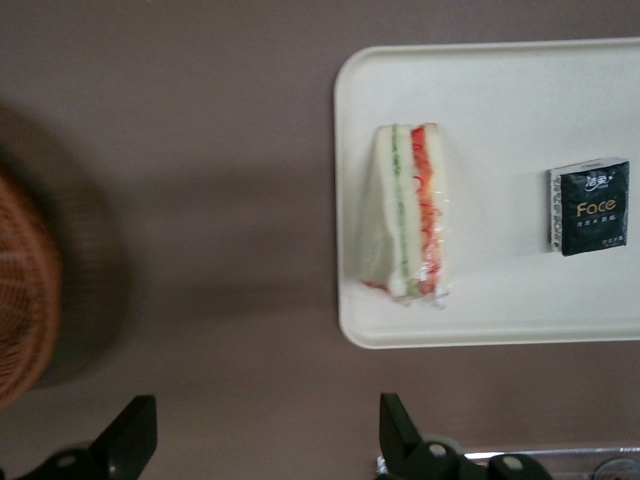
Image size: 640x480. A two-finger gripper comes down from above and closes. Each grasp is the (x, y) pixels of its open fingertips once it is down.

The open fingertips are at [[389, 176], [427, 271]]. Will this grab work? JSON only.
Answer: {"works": false, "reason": "finger_hits_object"}

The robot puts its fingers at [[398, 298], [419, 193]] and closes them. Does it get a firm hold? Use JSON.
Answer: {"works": false, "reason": "slips"}

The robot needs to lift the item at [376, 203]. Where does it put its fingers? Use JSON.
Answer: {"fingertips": [[355, 227], [462, 223]]}

